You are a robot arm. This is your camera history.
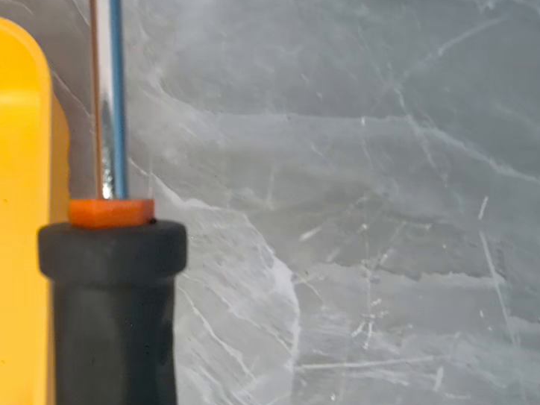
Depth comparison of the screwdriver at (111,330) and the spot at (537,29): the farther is the spot at (537,29).
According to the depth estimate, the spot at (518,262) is 11.2 inches from the camera.
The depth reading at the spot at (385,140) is 11.7 inches.
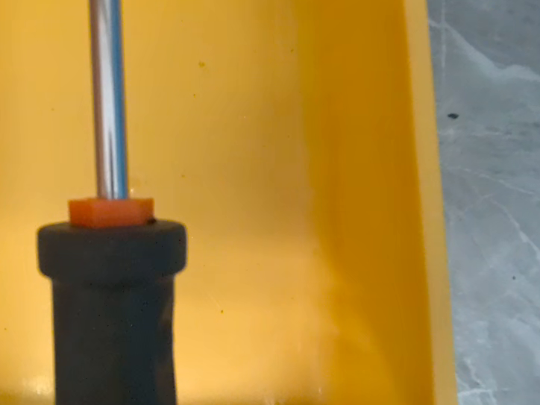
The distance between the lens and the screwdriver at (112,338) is 2.8 inches.
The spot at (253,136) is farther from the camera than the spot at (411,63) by 2.3 inches.
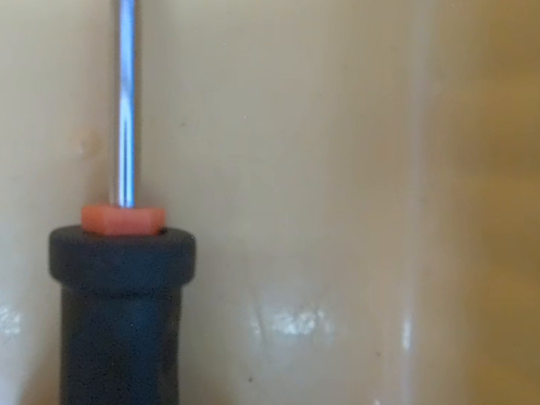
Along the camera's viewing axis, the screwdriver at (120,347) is 2.9 inches out.
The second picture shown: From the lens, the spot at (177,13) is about 7.6 inches away.
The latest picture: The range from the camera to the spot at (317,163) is 4.0 inches.
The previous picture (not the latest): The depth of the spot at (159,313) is 3.0 inches.
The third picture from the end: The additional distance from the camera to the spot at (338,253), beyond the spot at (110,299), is 8.2 inches.
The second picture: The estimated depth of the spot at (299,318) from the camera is 7.7 inches.
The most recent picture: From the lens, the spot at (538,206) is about 3.6 inches away.
